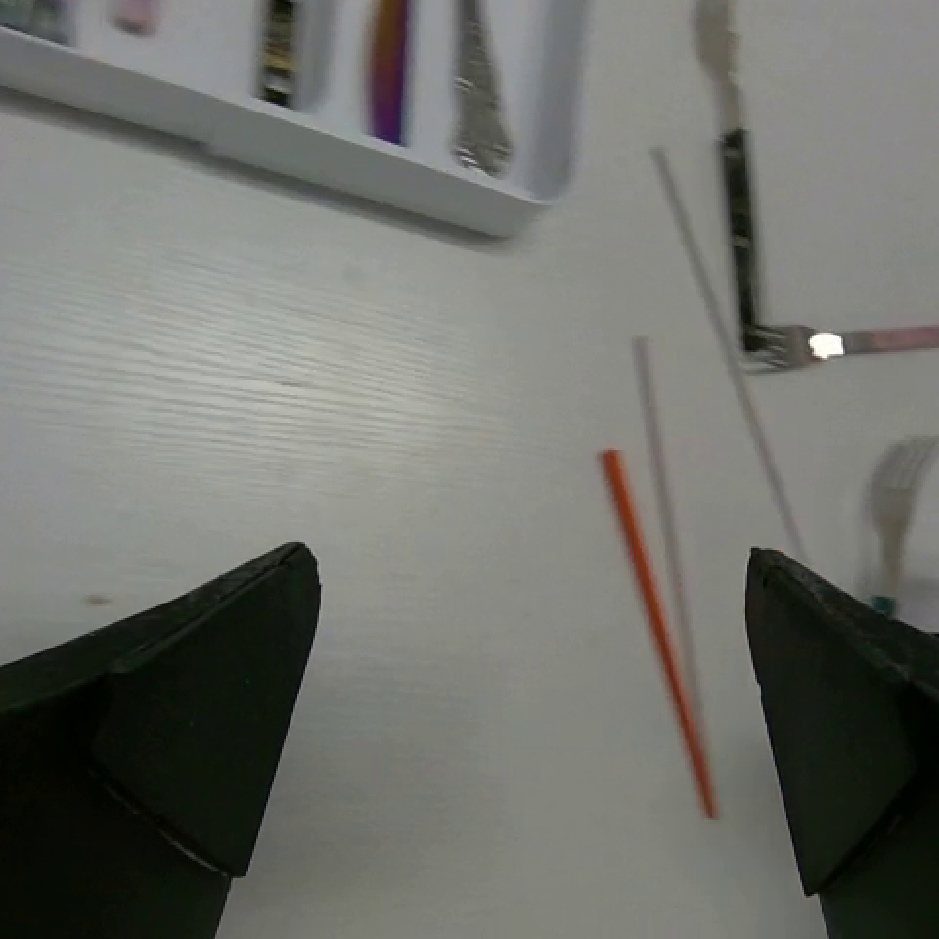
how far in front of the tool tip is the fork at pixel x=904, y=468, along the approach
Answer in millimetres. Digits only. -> 216
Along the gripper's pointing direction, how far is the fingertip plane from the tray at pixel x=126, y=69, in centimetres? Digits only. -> 16.9
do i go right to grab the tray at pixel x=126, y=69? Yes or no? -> no
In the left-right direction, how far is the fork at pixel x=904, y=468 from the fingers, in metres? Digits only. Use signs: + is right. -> 0.214
